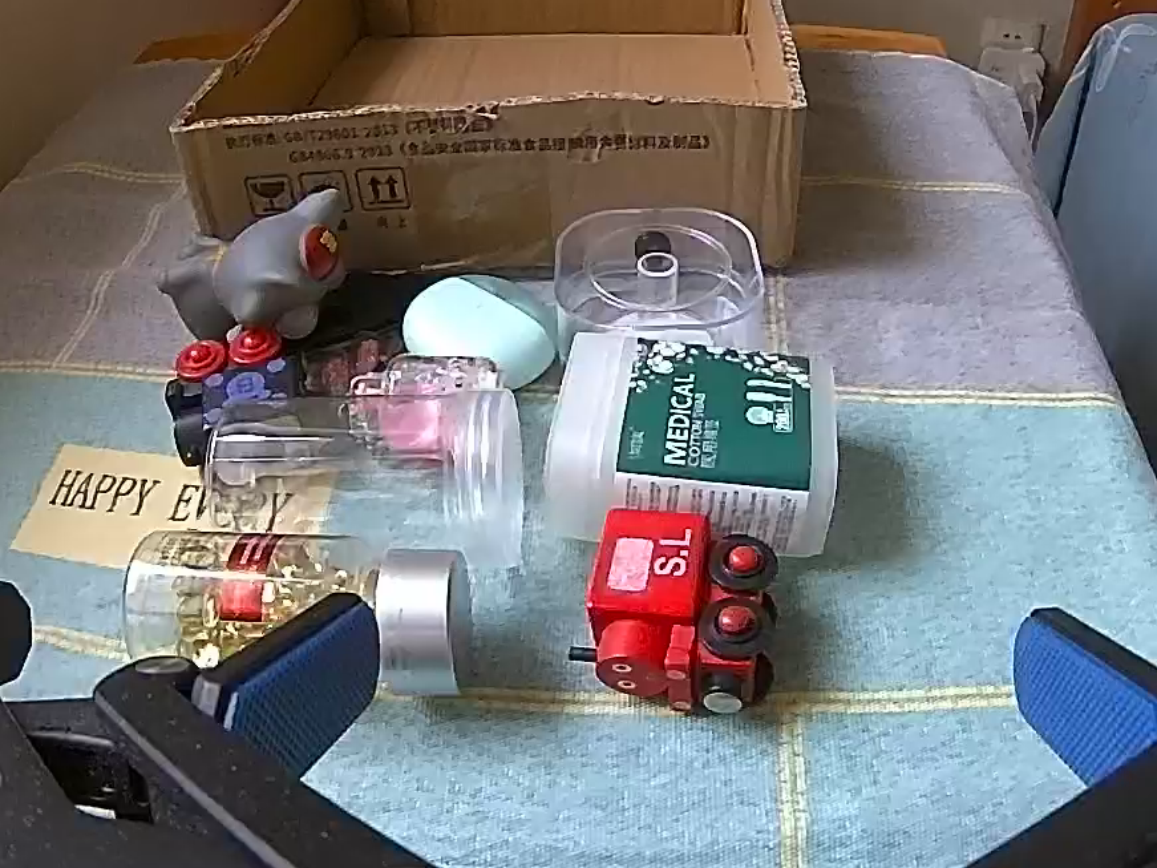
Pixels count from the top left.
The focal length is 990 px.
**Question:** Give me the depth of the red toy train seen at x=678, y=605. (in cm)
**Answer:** Approx. 25 cm.

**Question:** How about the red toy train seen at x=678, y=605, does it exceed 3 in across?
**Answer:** No.

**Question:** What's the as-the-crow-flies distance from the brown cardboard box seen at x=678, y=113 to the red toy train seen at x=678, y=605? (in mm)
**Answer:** Approx. 186 mm.

